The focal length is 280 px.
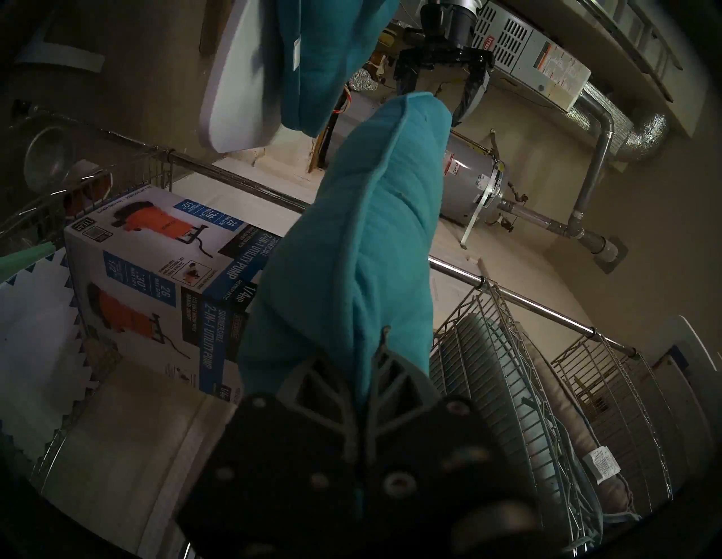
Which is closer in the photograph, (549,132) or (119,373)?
(119,373)

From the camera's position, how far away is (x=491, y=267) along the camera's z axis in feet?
6.62

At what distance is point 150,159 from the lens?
1.585 feet

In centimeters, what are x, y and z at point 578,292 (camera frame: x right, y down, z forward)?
(204.0, 19.2, 228.8)

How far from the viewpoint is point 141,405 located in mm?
557

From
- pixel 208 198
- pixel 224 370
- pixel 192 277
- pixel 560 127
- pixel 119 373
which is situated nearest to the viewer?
pixel 192 277

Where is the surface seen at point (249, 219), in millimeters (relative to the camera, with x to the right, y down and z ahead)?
(-552, -269, 1374)

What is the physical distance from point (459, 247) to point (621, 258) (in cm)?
143.5

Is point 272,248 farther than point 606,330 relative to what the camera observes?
No

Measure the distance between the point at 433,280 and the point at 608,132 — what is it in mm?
1696

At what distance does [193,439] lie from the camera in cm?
56.1

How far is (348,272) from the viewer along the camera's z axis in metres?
0.11

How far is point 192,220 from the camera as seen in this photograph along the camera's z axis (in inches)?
17.10

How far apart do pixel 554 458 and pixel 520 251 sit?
108.23 inches

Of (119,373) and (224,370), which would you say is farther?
(119,373)

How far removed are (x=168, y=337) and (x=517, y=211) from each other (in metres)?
2.61

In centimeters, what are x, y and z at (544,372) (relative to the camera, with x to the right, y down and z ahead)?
(36.8, 19.7, 49.1)

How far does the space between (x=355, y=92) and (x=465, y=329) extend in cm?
188.7

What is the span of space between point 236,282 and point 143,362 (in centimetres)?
26.7

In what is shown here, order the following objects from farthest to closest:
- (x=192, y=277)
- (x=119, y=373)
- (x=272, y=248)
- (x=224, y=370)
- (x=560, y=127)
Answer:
(x=560, y=127) → (x=119, y=373) → (x=272, y=248) → (x=224, y=370) → (x=192, y=277)

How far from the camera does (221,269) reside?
1.230 ft

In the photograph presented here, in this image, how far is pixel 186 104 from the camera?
3.919 ft

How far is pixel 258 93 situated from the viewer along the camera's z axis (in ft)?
1.25
